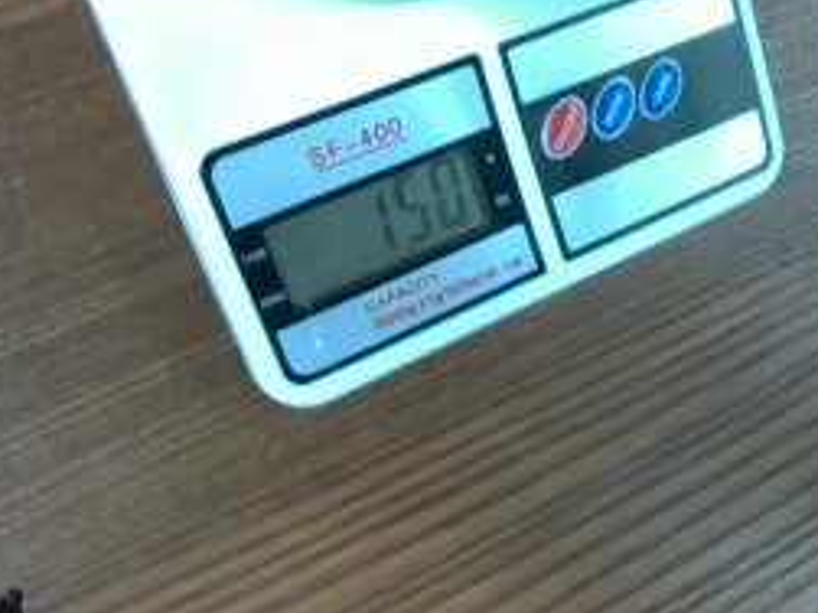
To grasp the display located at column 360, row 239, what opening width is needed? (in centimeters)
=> 2.0
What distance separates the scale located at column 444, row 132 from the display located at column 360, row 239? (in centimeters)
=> 3.1
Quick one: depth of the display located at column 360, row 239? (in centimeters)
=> 23.9
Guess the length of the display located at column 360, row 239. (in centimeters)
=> 4.9
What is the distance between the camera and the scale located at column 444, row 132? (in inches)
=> 9.6
